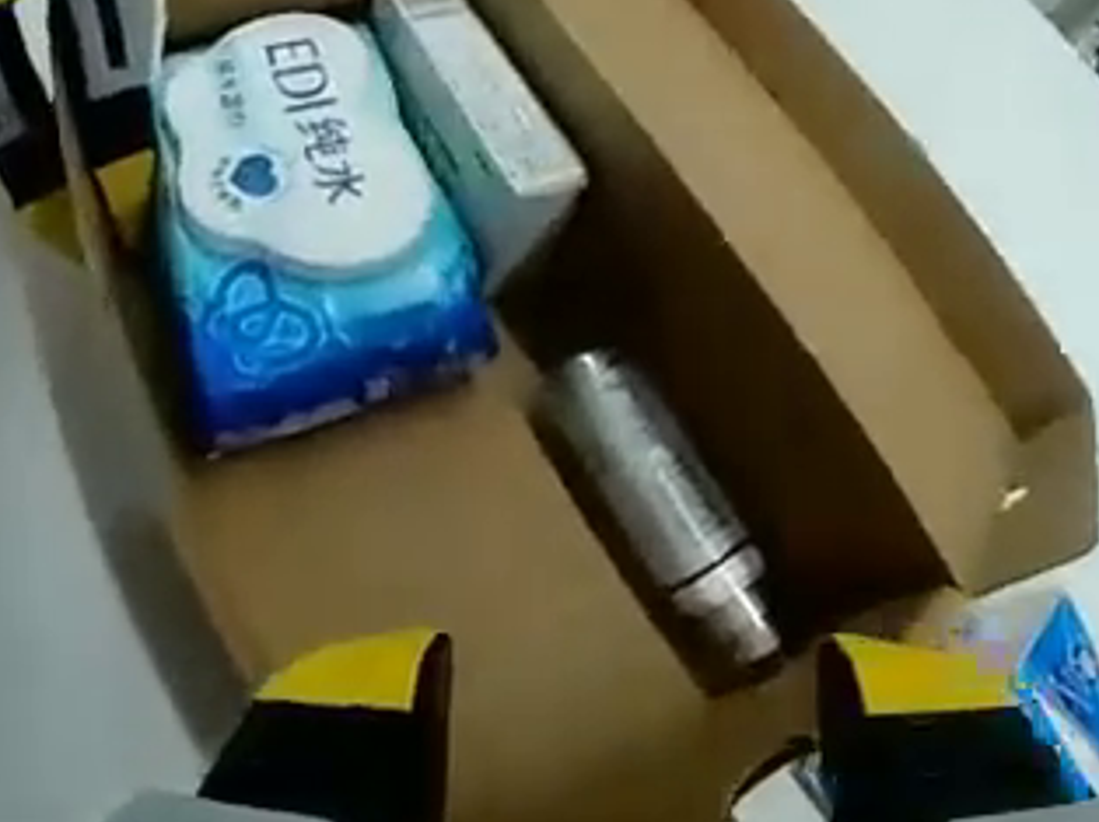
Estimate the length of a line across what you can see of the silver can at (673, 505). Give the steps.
Real size ≈ 3.3 cm
Endpoints: (623, 538), (711, 481)
Apparent size = √((711 - 623)² + (538 - 481)²) = 105 px
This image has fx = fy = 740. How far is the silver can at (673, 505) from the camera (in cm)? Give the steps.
Depth = focal length · real size / apparent size = 740 · 3.3 / 105 = 23.3 cm
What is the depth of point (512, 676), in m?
0.20
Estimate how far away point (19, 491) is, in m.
0.17
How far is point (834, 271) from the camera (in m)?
0.26
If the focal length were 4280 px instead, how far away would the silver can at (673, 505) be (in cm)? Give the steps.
Depth = focal length · real size / apparent size = 4280 · 3.3 / 105 = 134.5 cm
